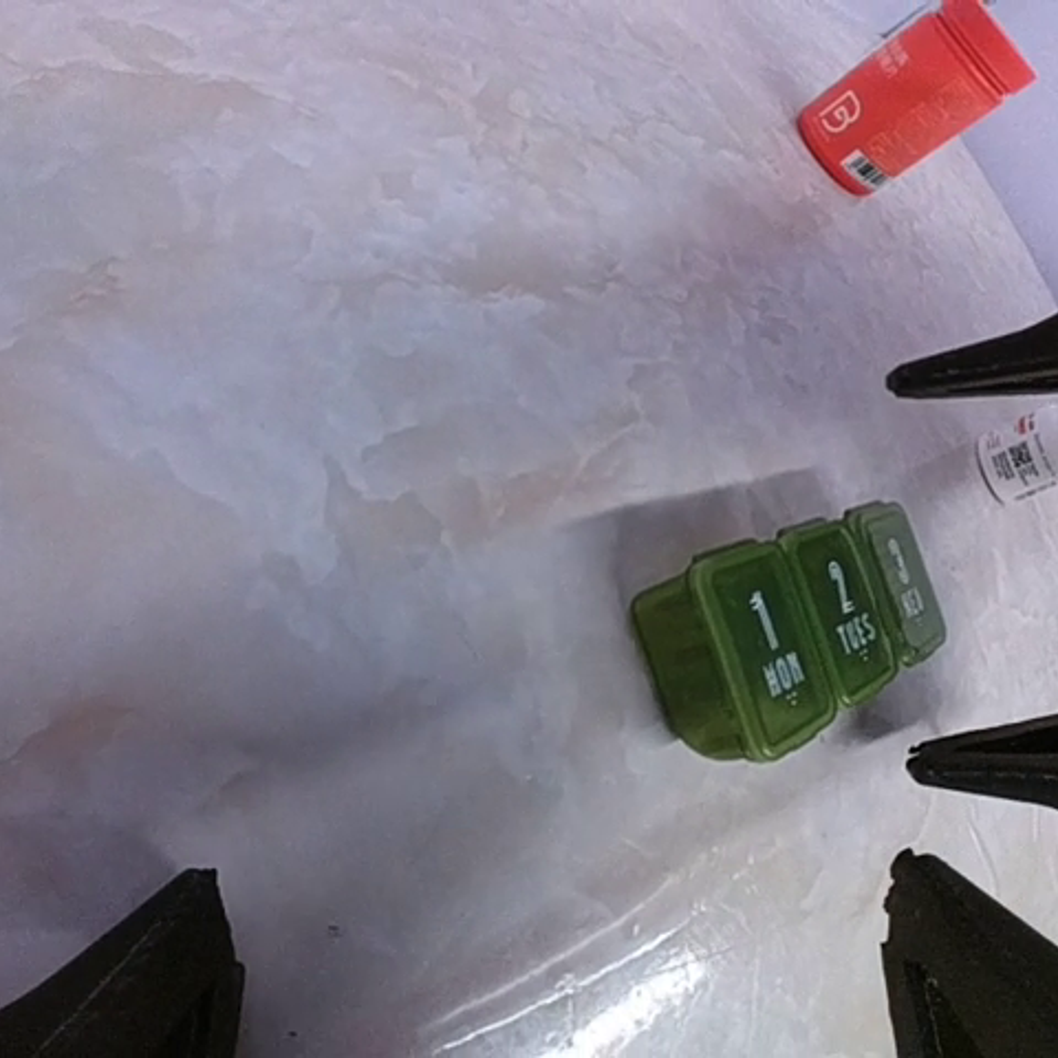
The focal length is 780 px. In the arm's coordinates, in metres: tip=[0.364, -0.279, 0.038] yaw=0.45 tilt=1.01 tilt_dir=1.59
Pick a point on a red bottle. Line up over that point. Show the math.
Red bottle: at (946, 71)
Where the gripper would land: (454, 905)
Offset right in the image ≈ 0.168 m
Offset up in the image ≈ 0.285 m
Image right, in the arm's axes = (cos(yaw), sin(yaw)) = (cos(0.45), sin(0.45)) = (0.900, 0.435)
Image up, in the arm's axes = (-sin(yaw), cos(yaw)) = (-0.435, 0.900)
Move = offset right × image right + offset up × image up = 0.168 × (0.900, 0.435) + 0.285 × (-0.435, 0.900) = (0.027, 0.330) m
Target = tip + move = (0.364, -0.279) + (0.027, 0.330) = (0.391, 0.051) m
Distance to move = √(0.027² + 0.330²) = 0.331 m
Already lined up (within 0.02 m)? 0.331 ≥ 0.02, so no
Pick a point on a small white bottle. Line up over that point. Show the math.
Small white bottle: at (1034, 452)
Where the gripper would land: (454, 905)
Offset right in the image ≈ 0.240 m
Offset up in the image ≈ 0.147 m
Image right, in the arm's axes = (cos(yaw), sin(yaw)) = (cos(0.45), sin(0.45)) = (0.900, 0.435)
Image up, in the arm's axes = (-sin(yaw), cos(yaw)) = (-0.435, 0.900)
Move = offset right × image right + offset up × image up = 0.240 × (0.900, 0.435) + 0.147 × (-0.435, 0.900) = (0.152, 0.237) m
Target = tip + move = (0.364, -0.279) + (0.152, 0.237) = (0.516, -0.042) m
Distance to move = √(0.152² + 0.237²) = 0.282 m
Already lined up (within 0.02 m)? 0.282 ≥ 0.02, so no
